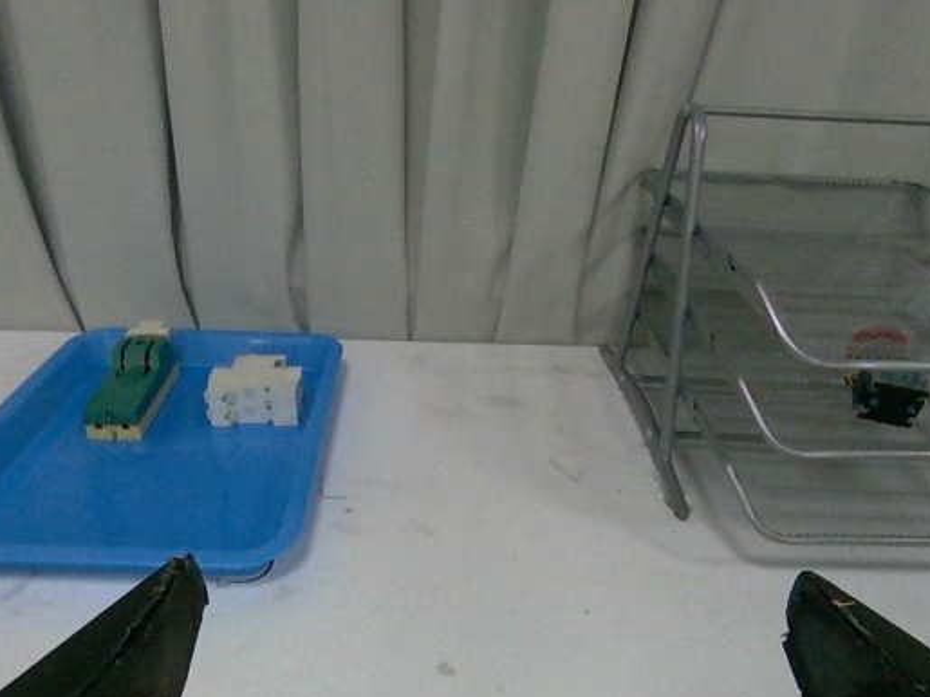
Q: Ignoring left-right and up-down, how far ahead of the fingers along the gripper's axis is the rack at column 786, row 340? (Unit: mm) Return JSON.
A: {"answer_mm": 274}
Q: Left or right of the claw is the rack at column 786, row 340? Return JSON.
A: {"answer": "right"}
